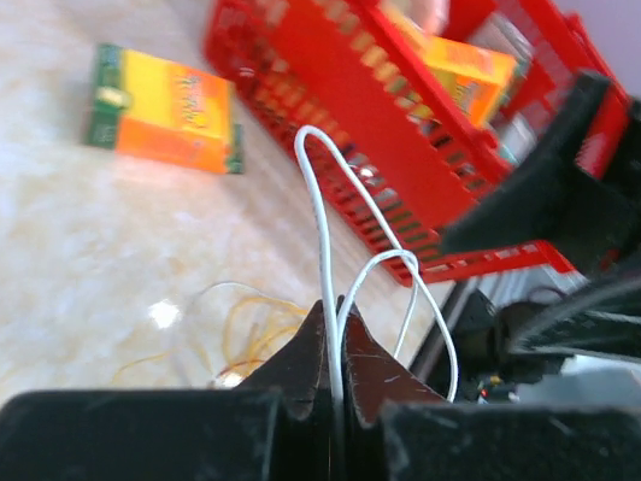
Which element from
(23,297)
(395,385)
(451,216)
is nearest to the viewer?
(395,385)

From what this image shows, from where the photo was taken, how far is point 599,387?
742 millimetres

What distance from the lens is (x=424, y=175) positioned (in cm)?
45.2

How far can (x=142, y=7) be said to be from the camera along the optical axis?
1.760 ft

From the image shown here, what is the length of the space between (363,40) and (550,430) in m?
0.41

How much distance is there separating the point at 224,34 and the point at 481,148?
296 mm

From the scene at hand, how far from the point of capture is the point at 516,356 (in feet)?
1.64

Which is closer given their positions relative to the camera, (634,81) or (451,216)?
(451,216)

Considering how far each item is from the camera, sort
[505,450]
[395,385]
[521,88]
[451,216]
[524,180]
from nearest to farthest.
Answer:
[505,450], [395,385], [524,180], [451,216], [521,88]

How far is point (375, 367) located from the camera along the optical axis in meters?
0.09

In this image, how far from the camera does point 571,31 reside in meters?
0.56

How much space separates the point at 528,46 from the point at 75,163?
53.1cm

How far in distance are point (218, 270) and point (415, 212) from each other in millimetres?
212

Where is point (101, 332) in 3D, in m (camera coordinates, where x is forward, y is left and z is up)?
(0.406, 0.188, -0.079)

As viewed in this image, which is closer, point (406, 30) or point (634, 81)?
point (406, 30)

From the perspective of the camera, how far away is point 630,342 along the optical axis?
21.0 centimetres

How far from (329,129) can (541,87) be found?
0.32 metres

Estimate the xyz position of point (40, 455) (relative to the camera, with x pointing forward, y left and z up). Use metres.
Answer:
(0.032, 0.019, -0.015)

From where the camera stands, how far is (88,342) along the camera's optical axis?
39.9 cm

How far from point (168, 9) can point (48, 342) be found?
1.292ft

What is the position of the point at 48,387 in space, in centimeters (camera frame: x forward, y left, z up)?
(37.4, 21.6, -11.7)

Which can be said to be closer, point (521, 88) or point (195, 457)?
point (195, 457)

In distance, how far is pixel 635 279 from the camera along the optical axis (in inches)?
7.40
